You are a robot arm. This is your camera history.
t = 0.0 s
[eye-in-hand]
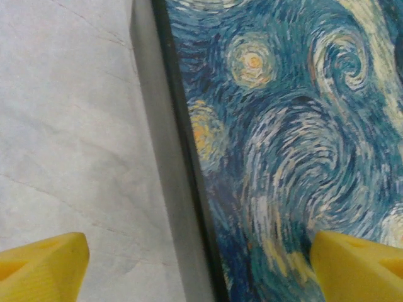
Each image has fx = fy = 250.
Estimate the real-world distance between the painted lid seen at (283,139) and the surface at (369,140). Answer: 0.044 meters
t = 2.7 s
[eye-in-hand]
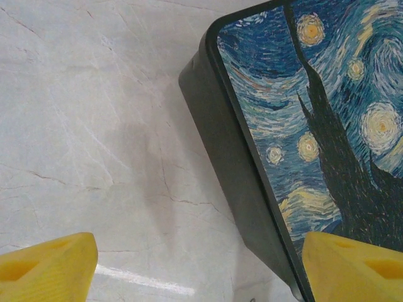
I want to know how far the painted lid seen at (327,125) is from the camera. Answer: 0.140 meters
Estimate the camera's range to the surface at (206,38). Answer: 0.119 meters
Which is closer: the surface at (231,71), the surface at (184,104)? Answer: the surface at (231,71)
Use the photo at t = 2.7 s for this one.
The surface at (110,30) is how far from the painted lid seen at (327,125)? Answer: 0.167 meters
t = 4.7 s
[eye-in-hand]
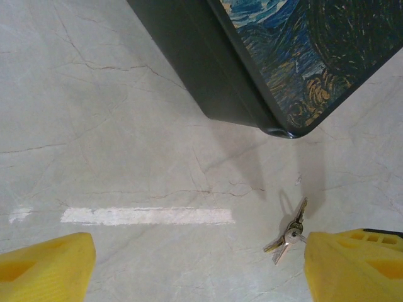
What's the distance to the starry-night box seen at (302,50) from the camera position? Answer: 0.100 meters
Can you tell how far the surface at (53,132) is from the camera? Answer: 0.150 meters
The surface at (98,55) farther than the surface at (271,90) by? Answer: 0.052 meters
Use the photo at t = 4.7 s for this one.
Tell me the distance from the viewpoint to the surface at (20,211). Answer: 0.152 meters
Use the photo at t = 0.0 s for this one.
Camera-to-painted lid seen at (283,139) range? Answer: 0.095 meters
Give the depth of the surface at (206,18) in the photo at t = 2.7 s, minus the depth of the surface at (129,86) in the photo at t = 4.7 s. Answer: 0.044 meters
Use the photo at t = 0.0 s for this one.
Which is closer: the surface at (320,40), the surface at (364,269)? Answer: the surface at (364,269)
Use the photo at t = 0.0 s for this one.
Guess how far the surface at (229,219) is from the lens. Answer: 0.084 meters
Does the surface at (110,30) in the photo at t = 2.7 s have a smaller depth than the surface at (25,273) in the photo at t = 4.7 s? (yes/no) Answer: no
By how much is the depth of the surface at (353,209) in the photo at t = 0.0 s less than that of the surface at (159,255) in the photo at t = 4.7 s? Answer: 0.092 meters
